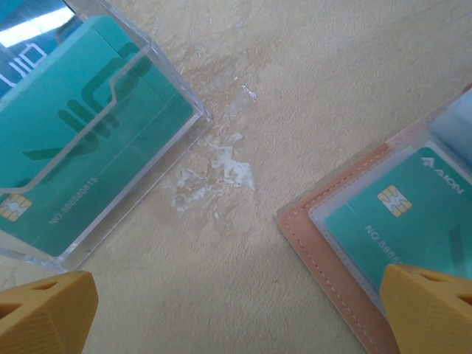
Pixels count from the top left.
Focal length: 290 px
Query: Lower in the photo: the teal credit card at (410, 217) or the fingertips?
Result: the fingertips
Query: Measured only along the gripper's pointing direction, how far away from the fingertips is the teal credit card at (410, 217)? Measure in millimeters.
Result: 21 mm
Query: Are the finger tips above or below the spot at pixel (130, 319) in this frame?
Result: above
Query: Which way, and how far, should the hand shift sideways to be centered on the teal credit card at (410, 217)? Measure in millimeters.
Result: 66 mm right
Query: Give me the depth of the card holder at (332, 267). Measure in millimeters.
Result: 112 mm
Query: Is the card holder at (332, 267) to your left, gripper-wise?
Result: no
